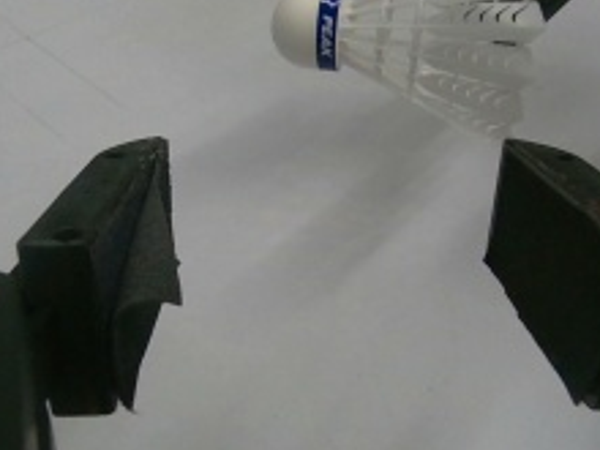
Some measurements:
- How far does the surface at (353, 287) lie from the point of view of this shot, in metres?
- 0.213 metres.
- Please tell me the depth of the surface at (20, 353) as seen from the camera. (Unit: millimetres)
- 64 millimetres.
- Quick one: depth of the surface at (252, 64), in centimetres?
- 29.2 centimetres.
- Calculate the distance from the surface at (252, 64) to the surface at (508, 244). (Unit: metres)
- 0.215 metres.
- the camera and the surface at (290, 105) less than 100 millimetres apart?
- No.
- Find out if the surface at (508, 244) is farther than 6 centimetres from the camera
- Yes.
